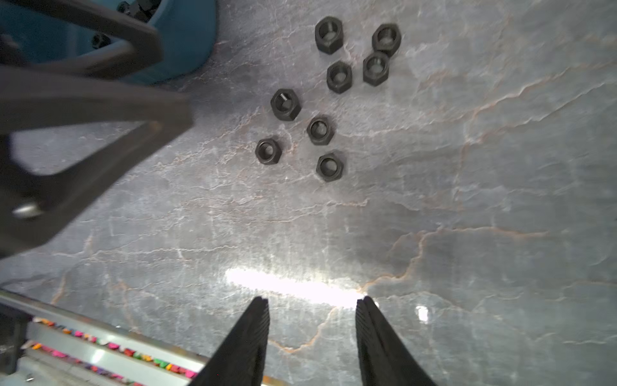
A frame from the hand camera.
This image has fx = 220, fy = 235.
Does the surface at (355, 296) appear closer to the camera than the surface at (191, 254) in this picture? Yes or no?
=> Yes
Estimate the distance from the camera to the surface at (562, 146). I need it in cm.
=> Roughly 15 cm
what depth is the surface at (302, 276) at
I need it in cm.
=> Roughly 19 cm
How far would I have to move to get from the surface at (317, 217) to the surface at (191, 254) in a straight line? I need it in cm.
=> Roughly 13 cm
